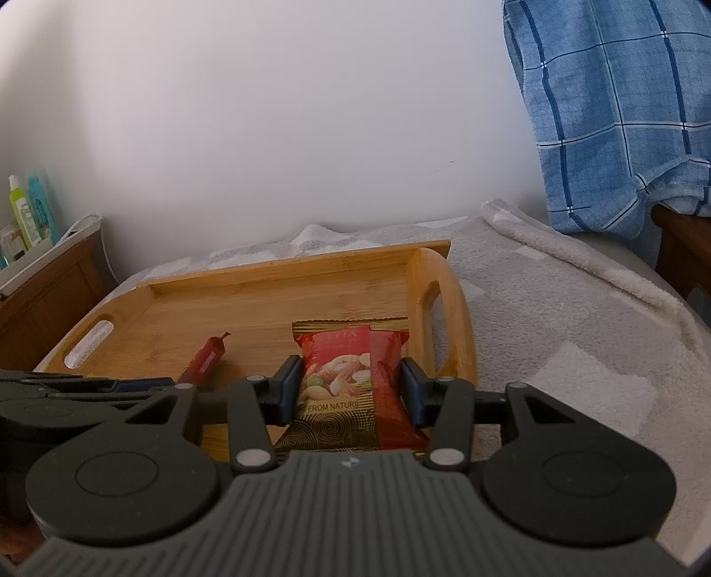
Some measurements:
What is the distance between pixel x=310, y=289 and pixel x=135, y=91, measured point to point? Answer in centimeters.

approximately 51.5 centimetres

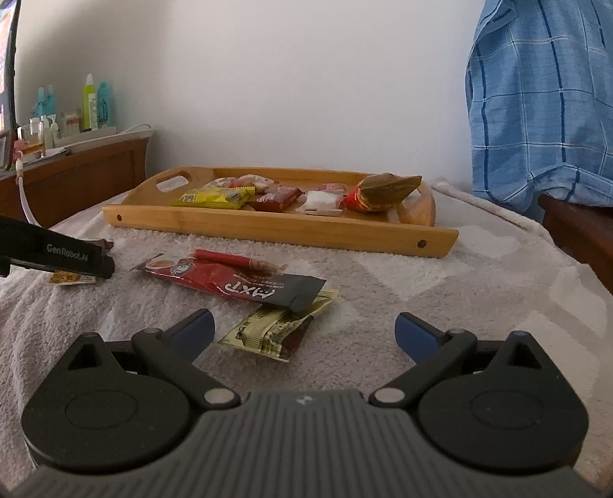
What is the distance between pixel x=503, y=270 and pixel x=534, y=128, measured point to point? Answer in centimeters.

approximately 43.6 centimetres

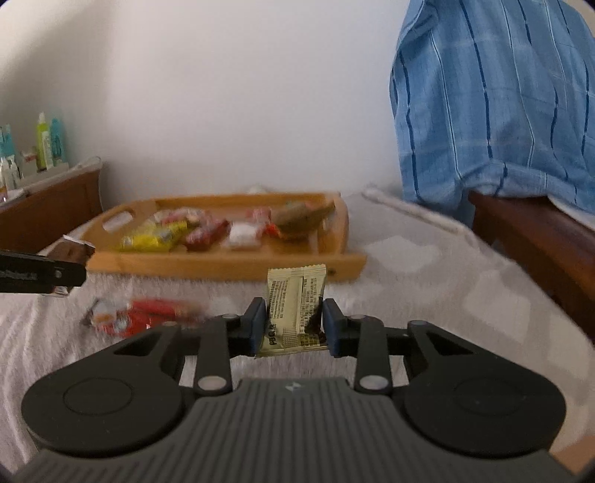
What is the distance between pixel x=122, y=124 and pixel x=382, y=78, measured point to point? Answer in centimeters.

approximately 70.4 centimetres

